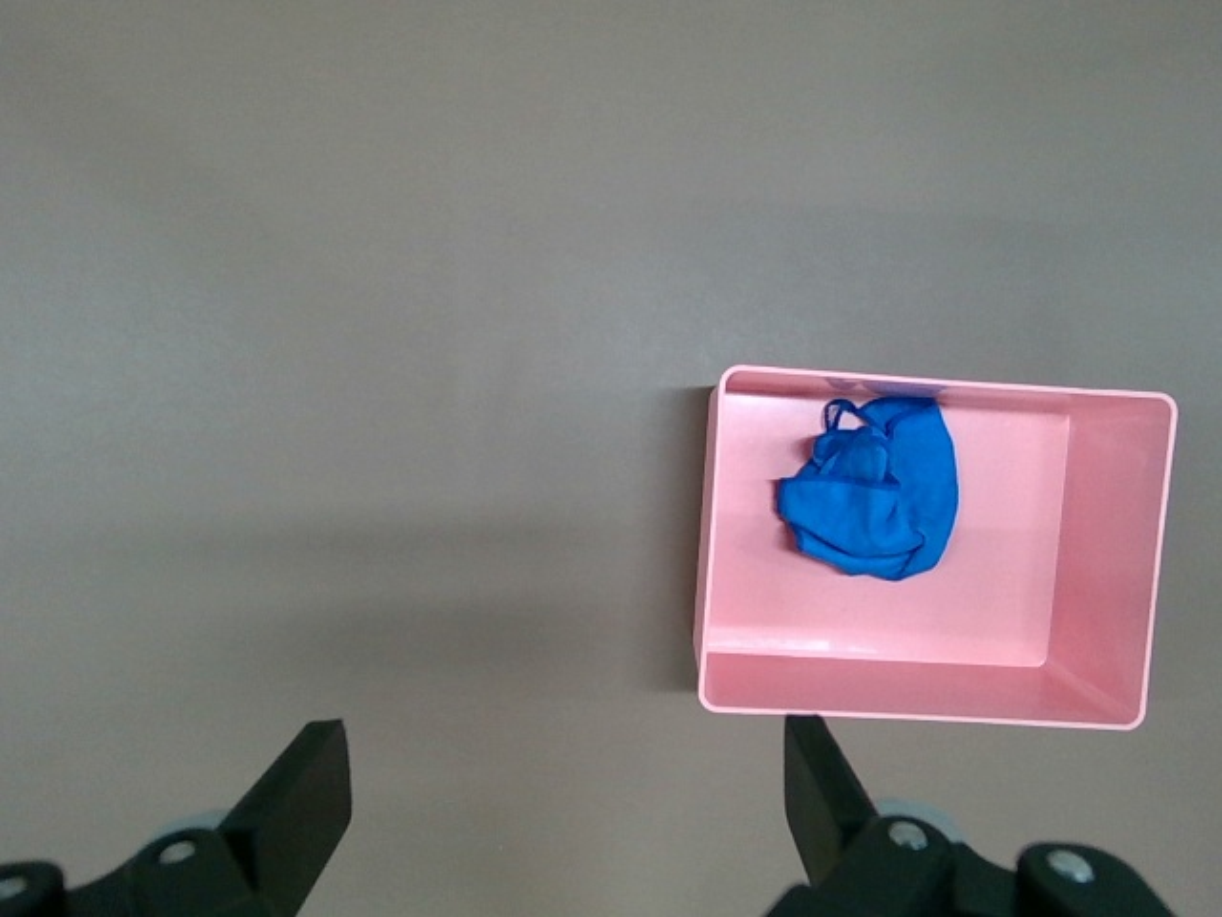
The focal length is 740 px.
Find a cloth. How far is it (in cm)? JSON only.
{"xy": [871, 505], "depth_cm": 56.5}
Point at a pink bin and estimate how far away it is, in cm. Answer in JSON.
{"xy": [1028, 629], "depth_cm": 62.6}
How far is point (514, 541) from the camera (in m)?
0.609
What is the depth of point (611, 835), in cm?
62.9
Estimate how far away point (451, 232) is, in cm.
59.0
